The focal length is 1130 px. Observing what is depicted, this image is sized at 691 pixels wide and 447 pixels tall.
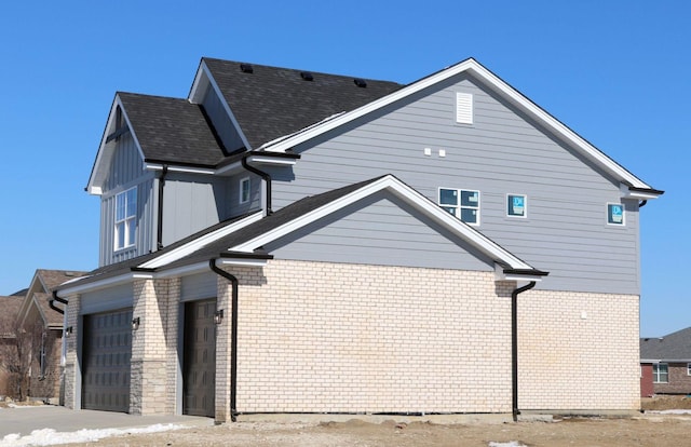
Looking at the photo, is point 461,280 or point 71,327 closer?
point 461,280

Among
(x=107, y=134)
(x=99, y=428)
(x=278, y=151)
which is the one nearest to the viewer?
(x=99, y=428)

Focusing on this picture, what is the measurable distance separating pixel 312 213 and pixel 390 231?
7.04 feet

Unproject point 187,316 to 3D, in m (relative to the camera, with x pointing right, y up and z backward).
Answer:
(-3.85, -2.27, -27.58)

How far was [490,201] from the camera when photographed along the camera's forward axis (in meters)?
31.7

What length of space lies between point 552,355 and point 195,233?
10.4 m

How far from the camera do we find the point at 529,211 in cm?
3219

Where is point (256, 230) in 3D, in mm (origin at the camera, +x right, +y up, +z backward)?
(-2016, -159, -25625)

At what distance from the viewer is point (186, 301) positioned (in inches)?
1080

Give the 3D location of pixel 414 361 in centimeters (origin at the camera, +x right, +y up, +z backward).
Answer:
(160, -321, -2644)

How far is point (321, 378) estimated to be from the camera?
995 inches

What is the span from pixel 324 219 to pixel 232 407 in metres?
4.66

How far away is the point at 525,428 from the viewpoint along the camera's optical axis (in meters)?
25.5

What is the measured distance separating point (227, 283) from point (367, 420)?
442cm

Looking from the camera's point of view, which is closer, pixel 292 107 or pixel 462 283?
pixel 462 283

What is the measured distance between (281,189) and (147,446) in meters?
10.6

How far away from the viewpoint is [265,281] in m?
24.8

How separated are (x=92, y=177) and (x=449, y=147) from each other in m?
11.6

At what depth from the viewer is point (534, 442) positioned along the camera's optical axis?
71.5 feet

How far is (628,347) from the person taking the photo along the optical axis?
3281cm

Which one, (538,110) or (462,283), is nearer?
(462,283)

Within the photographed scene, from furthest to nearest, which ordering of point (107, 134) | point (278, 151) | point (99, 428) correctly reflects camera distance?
point (107, 134) > point (278, 151) > point (99, 428)

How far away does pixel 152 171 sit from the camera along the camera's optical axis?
3078 centimetres
